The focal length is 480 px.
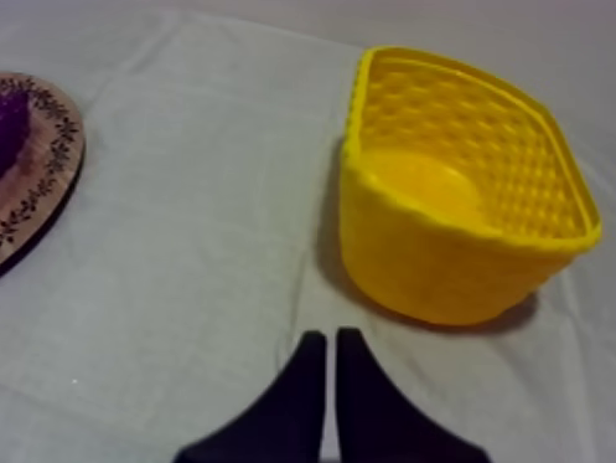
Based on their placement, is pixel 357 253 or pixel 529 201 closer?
pixel 357 253

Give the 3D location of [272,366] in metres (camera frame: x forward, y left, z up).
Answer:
(0.285, 0.023, -0.082)

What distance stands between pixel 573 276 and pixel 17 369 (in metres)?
0.445

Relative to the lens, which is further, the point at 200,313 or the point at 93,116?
the point at 93,116

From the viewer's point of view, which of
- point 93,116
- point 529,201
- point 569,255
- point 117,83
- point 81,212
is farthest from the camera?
point 117,83

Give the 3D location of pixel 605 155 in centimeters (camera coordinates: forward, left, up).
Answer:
(56.8, -40.8, 10.6)

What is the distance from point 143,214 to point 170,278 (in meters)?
0.064

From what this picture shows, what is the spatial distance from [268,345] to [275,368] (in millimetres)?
16

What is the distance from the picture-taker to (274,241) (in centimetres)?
35.5

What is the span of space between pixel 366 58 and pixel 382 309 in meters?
0.188

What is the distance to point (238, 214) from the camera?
36.6cm

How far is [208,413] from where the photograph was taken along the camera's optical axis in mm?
256

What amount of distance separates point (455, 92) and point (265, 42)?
0.265 metres

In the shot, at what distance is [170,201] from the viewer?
0.362 metres

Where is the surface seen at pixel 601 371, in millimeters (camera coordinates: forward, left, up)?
(322, -233, -113)

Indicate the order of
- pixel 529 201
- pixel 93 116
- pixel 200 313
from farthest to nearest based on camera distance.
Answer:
pixel 93 116, pixel 529 201, pixel 200 313

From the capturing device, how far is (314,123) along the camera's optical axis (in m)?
0.466

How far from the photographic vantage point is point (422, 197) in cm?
41.9

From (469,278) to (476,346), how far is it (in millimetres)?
75

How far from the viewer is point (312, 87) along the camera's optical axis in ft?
1.683

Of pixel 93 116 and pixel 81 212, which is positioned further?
pixel 93 116

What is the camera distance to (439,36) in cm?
58.6

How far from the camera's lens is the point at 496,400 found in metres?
0.294
